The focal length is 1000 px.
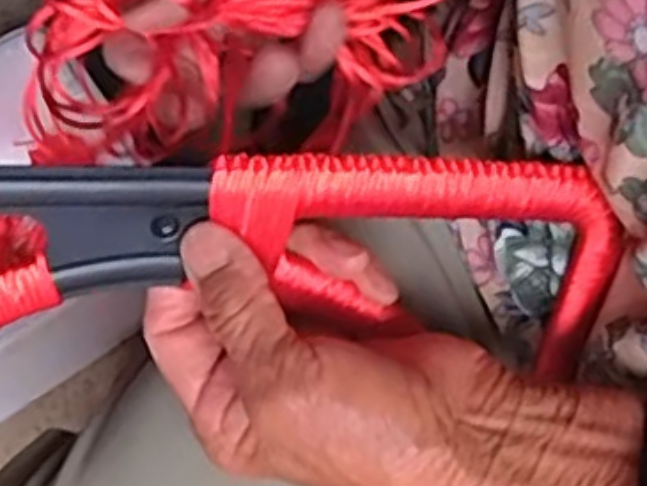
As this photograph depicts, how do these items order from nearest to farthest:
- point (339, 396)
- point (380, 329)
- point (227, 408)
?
1. point (339, 396)
2. point (227, 408)
3. point (380, 329)

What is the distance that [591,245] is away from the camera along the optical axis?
0.356 metres

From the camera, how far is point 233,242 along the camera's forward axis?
0.310 metres

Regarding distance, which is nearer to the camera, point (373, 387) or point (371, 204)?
point (373, 387)

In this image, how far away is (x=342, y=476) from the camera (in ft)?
0.961

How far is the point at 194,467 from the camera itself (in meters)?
0.354

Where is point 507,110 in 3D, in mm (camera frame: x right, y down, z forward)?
(68, -49, 374)

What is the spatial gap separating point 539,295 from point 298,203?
118 millimetres

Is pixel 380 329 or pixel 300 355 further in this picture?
pixel 380 329

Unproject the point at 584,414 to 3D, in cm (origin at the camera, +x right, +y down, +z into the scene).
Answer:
(7.9, 5.2, 31.0)

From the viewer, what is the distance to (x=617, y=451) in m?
0.303

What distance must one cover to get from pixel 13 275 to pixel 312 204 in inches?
3.80

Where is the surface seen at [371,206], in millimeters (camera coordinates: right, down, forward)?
(15, -12, 323)

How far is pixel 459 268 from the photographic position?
1.274 ft

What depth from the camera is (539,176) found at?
33.3 centimetres

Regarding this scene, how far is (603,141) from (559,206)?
43 millimetres

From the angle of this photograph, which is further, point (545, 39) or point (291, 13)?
point (291, 13)

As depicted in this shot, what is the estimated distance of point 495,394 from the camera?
0.308 meters

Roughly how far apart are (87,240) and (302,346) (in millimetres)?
76

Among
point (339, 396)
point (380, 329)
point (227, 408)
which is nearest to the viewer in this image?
point (339, 396)

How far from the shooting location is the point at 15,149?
858 millimetres

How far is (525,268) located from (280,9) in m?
0.136

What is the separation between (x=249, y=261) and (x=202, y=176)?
0.030 m
